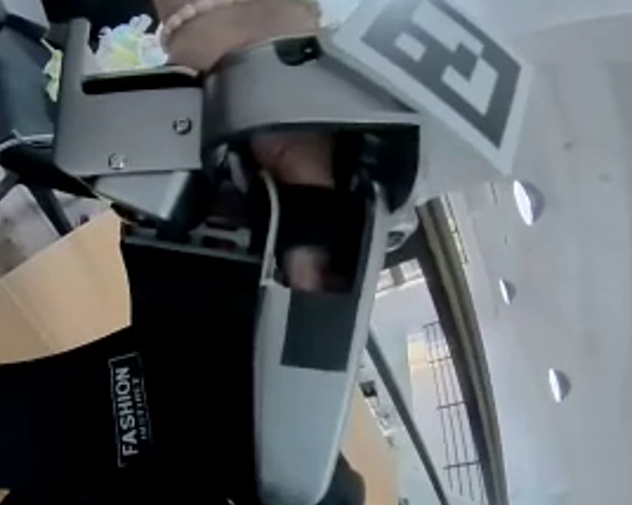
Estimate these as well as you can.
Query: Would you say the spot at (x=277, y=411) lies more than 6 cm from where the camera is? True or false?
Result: true
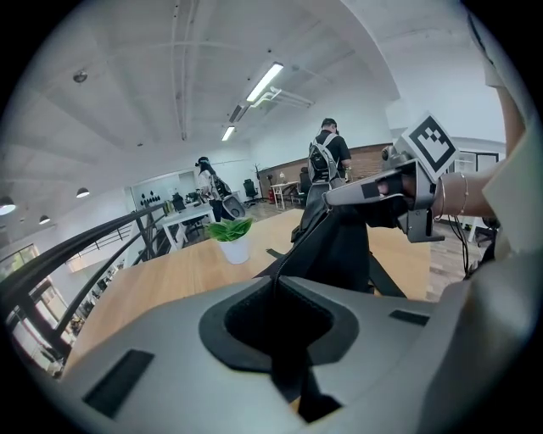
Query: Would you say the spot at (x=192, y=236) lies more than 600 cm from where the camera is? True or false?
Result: false
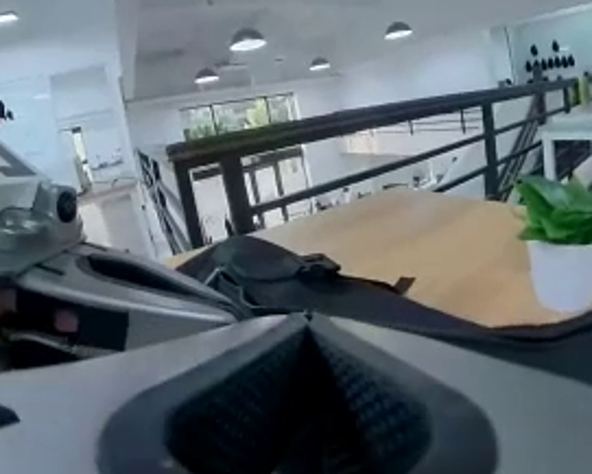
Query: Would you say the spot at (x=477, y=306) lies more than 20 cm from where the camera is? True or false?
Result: true
